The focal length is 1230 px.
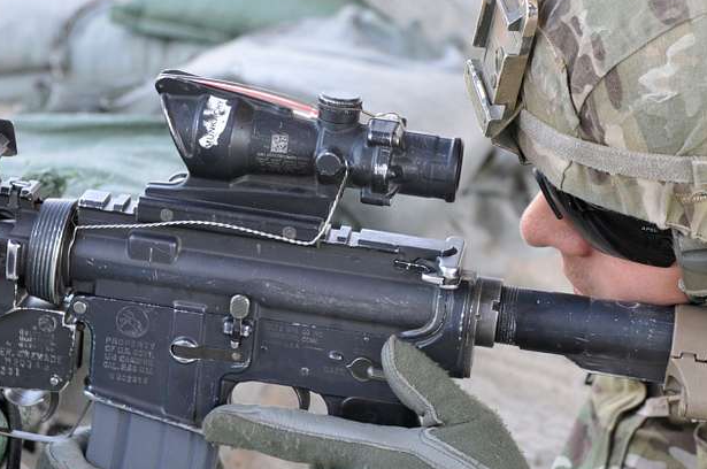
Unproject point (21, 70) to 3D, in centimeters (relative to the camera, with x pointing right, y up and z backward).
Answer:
(-140, 69, -529)

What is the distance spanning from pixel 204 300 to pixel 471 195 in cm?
267

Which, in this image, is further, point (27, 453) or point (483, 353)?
point (483, 353)

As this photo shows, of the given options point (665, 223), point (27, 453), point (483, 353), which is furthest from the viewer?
point (483, 353)

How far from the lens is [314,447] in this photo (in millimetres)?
1797

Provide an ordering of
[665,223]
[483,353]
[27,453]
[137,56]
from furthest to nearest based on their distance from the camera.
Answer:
[137,56], [483,353], [27,453], [665,223]

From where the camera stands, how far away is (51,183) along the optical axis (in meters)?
3.17

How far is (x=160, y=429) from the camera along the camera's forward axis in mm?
2035

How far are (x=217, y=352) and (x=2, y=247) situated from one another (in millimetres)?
374

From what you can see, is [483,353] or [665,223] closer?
[665,223]

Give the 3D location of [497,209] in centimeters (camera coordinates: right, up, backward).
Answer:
(54, 9, -457)

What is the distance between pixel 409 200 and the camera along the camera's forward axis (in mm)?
4019

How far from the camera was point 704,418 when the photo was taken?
6.05 feet

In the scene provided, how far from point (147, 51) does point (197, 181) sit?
3.25 m

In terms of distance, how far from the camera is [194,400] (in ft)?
6.57

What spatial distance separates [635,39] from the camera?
5.75ft

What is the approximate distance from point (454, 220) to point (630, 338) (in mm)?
2476

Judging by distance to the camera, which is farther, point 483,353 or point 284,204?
point 483,353

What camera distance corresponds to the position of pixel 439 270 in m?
1.91

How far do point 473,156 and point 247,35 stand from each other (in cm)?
109

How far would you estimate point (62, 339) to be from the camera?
2016 millimetres

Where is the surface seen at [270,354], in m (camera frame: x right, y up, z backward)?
(-0.13, -0.19, -1.97)

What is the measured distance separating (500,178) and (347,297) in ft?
9.28
